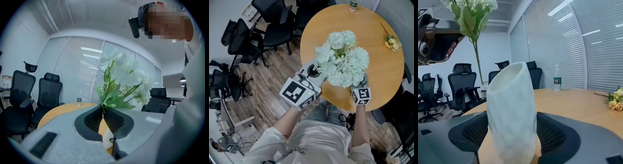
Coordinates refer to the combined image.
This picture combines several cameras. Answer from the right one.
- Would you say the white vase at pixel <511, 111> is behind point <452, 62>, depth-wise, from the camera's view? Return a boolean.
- False
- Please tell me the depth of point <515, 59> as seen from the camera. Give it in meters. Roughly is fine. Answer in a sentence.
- Relative to the camera, point <515, 59> sits at a depth of 2.33 meters.
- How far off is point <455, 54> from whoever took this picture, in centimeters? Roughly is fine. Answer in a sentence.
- The camera sees point <455, 54> at a depth of 191 centimeters.
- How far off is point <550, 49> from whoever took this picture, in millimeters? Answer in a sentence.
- The estimated depth of point <550, 49> from the camera is 1048 millimeters.
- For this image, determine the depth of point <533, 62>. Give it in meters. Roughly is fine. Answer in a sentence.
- Point <533, 62> sits 1.34 meters from the camera.
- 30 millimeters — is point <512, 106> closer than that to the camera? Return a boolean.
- False
